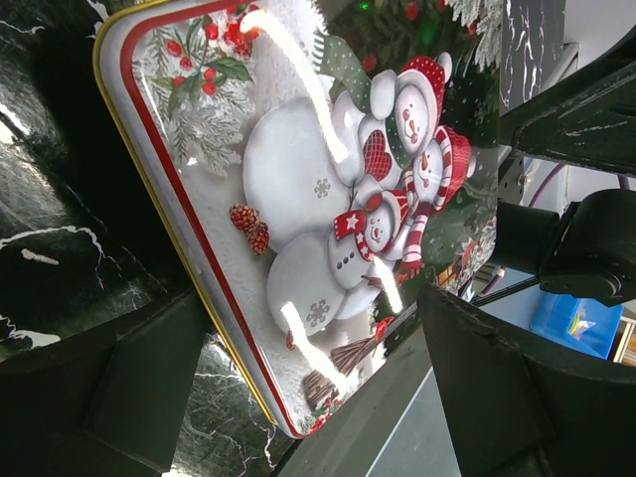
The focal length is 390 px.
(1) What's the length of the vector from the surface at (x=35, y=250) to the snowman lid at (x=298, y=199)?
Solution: about 90 mm
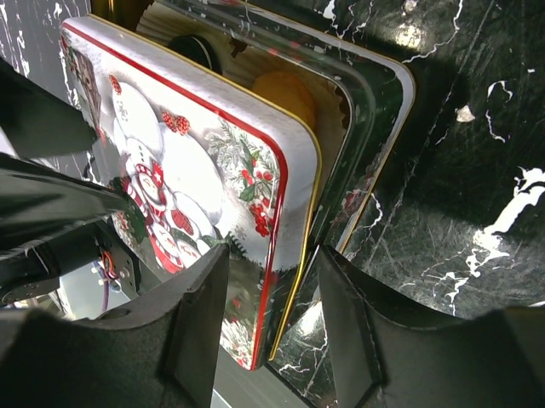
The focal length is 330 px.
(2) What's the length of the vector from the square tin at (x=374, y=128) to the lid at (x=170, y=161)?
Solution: about 91 mm
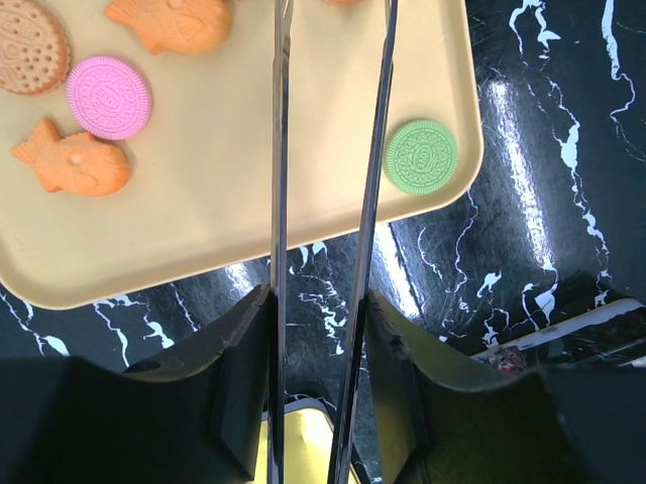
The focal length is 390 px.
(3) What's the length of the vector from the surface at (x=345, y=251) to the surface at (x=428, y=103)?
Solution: about 106 mm
